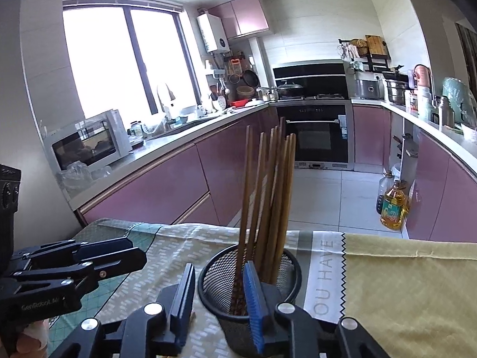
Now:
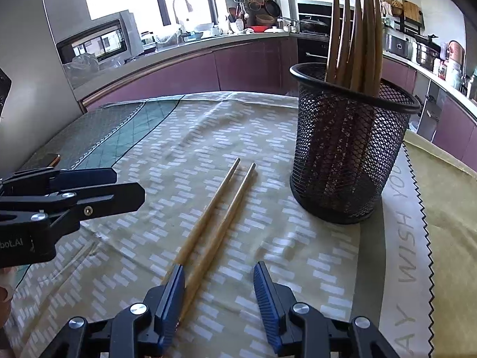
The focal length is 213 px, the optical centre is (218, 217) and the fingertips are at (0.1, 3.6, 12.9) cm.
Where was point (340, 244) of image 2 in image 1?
out of view
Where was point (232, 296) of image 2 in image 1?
out of view
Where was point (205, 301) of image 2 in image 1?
out of view
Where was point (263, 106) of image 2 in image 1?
[218, 244]
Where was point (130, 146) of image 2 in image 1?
[119, 282]
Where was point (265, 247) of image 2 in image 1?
out of view
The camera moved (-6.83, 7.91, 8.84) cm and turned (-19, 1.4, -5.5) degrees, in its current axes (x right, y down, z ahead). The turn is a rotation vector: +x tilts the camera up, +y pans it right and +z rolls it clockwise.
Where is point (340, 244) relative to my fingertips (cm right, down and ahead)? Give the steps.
Match in image 1: out of view, so can't triangulate
Estimated depth ≈ 12.8 cm
Right of the camera ≈ 8.4 cm
Down from the camera ≈ 1.9 cm
Offset = (right, down, depth) − fingertips = (8.4, 1.9, 12.8) − (0.1, 3.6, 12.9) = (8.3, -1.7, -0.1) cm
Is that point where the fingertips would close? no
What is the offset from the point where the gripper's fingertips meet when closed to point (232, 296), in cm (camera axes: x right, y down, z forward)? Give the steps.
Match in image 1: out of view, so can't triangulate
Estimated depth ≈ 12.0 cm
Right of the camera ≈ 0.9 cm
Down from the camera ≈ 4.7 cm
Offset = (right, down, depth) − fingertips = (0.9, 4.7, 12.0) − (0.1, 3.6, 12.9) = (0.8, 1.1, -0.9) cm
Is that point where the fingertips would close? yes
